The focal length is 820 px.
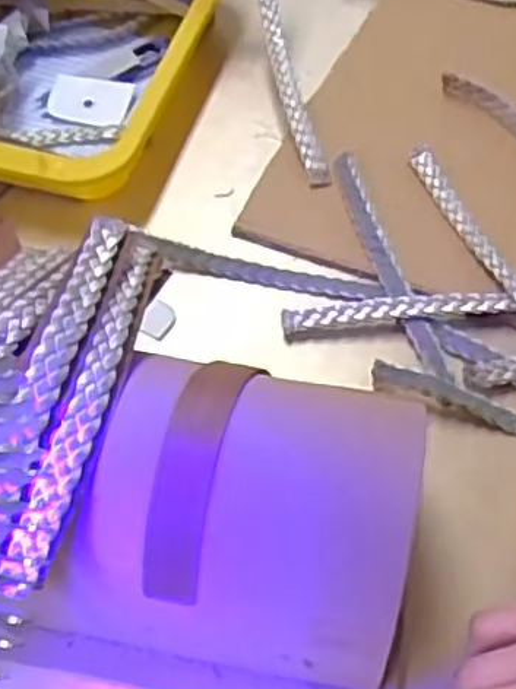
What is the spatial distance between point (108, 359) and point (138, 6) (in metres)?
0.365

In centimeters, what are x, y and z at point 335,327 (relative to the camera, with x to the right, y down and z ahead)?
(4.1, -0.9, 44.0)

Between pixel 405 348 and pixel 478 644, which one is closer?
pixel 478 644

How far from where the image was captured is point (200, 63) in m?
0.614

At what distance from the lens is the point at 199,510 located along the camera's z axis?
28.5cm

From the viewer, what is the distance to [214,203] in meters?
0.498

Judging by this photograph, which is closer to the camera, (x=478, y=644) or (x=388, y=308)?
(x=478, y=644)

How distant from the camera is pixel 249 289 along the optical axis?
18.28 inches

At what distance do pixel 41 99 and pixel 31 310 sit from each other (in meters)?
0.288

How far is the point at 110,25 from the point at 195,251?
219mm

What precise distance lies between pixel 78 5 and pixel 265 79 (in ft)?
0.482

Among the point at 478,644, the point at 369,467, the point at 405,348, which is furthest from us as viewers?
the point at 405,348

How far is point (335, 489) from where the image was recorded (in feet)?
0.904

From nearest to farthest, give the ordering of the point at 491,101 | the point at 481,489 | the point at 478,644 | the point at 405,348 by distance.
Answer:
the point at 478,644 → the point at 481,489 → the point at 405,348 → the point at 491,101

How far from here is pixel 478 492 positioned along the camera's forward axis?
1.261 feet

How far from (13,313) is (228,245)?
195mm

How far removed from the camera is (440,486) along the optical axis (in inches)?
15.10

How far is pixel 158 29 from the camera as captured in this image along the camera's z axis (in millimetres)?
579

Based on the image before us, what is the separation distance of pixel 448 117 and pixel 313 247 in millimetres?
147

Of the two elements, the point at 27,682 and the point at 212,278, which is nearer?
the point at 27,682

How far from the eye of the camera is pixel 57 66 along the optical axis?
1.850ft

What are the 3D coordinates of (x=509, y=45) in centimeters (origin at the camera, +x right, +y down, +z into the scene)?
(17.8, -21.1, 59.2)

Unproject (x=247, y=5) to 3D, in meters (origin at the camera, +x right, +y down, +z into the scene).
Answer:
(-0.007, -0.236, 0.583)
